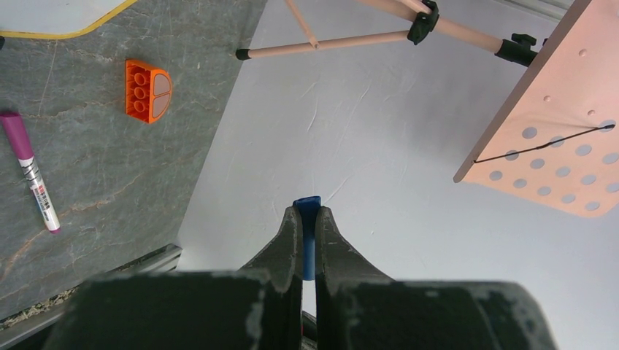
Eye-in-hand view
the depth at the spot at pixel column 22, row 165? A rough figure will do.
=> ~262 mm.
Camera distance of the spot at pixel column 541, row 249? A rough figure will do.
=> ~599 mm.
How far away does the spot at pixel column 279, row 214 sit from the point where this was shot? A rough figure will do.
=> ~655 mm.
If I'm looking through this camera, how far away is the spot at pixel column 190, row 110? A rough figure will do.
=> ~499 mm.
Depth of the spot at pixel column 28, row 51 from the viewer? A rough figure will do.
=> ~238 mm.
